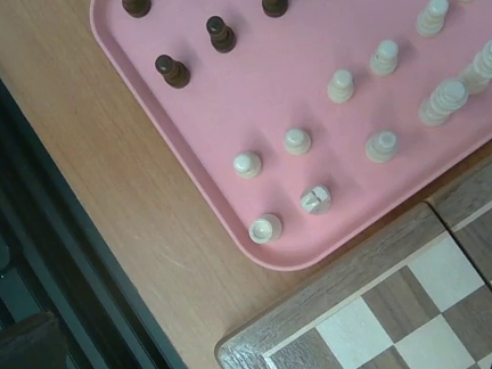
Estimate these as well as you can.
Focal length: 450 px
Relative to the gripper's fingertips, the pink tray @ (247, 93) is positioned 0.9 inches to the left, 0.2 inches up and 7.9 inches forward.
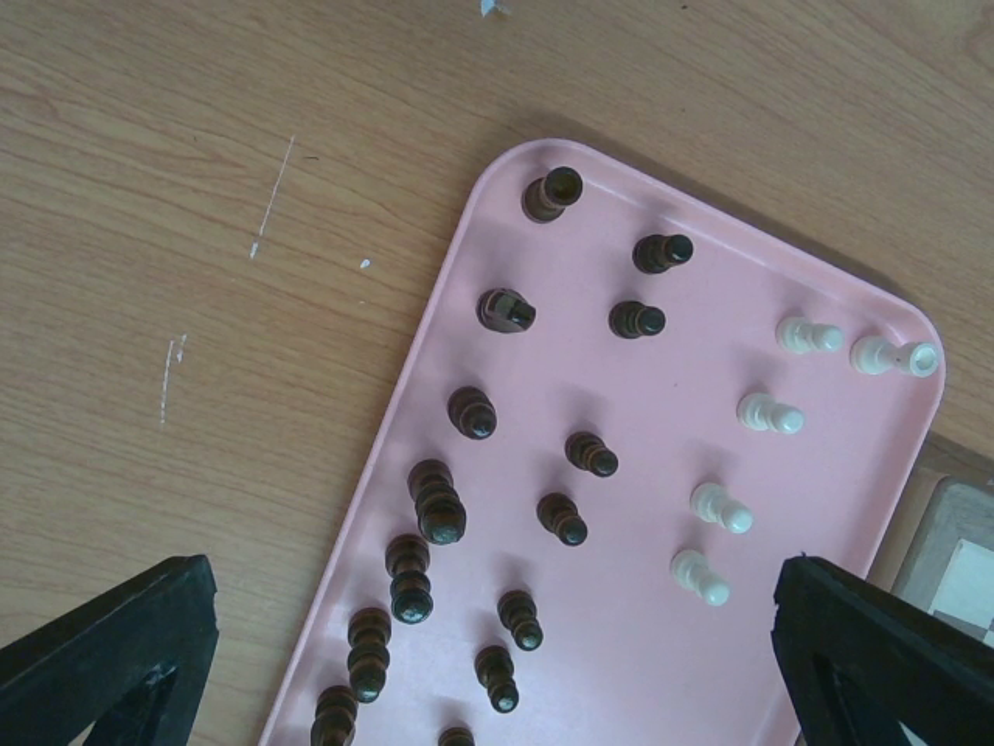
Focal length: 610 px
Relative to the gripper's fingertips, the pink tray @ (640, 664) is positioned 2.5 inches to the right, 6.0 inches down and 4.5 inches forward.
